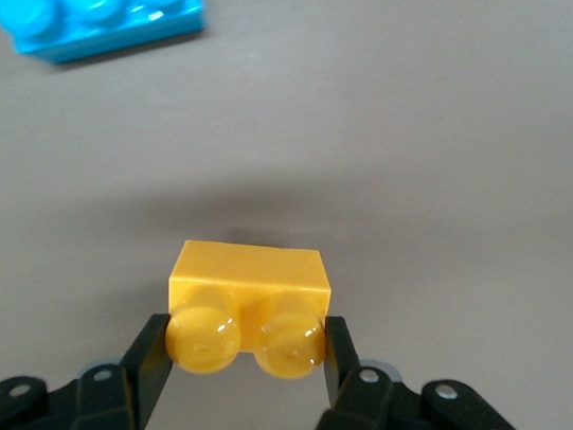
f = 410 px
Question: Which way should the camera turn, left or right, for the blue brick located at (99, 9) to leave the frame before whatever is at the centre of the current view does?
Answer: Right.

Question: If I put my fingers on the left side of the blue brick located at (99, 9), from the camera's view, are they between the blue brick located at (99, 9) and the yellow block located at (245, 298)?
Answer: No.

